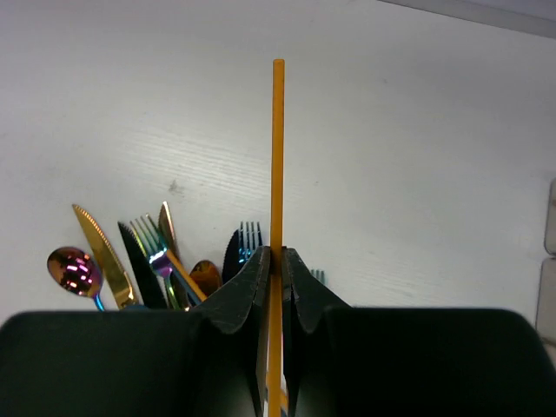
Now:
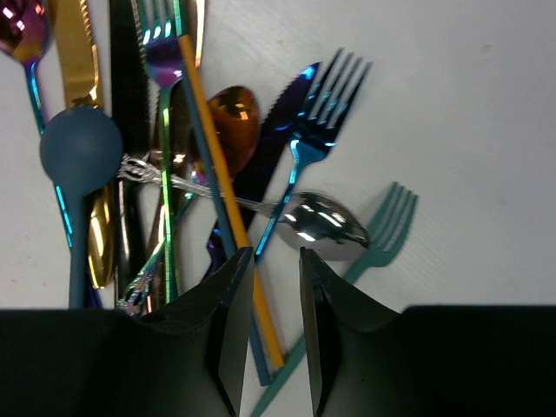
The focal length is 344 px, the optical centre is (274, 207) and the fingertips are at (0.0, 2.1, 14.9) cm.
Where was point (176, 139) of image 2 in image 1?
[181, 300]
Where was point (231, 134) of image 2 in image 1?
[207, 285]
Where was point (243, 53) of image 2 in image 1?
[198, 242]
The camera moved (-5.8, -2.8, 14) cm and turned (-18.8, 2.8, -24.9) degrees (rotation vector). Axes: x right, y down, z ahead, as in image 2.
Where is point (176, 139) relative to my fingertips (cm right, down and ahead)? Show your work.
Match in image 1: (181, 300)
Lens distortion: small, but the shift is too small to rely on once the turn is undone
Estimated depth ~ 18.2 cm
Right of the camera = (x - centre x) * depth / focal length = (176 - 274) * 18.2 / 344 = -5.2 cm
Down from the camera = (y - centre y) * depth / focal length = (139 - 207) * 18.2 / 344 = -3.6 cm
Offset = (right, down, depth) - fingertips = (-5.2, -3.6, 18.2) - (0.0, 2.1, 14.9) = (-5.2, -5.7, 3.3) cm
Is that point where the fingertips would close? no
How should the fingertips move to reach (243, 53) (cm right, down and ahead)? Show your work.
Match in image 1: (198, 242)
Lens distortion: small
With the camera's turn undone = (198, 242) rotated by (18.8, -2.8, 24.9) degrees = (194, 90)
Parallax in x = 194 - 243 = -49 px
Pixels from centre = 194 - 274 = -80 px
Depth = (focal length * move right - pixels from centre * move ahead) / parallax = (344 * (-5.8) - (-80) * 14) / (-49) = (-1995.2 - (-1120)) / (-49) = -875.2 / (-49) = 17.9 cm
Right of the camera = (x - centre x) * depth / focal length = (243 - 274) * 17.9 / 344 = -1.6 cm
Down from the camera = (y - centre y) * depth / focal length = (53 - 207) * 17.9 / 344 = -8.0 cm
Offset = (right, down, depth) - fingertips = (-1.6, -8.0, 17.9) - (0.0, 2.1, 14.9) = (-1.6, -10.1, 3.0) cm
Is that point where the fingertips would close? no
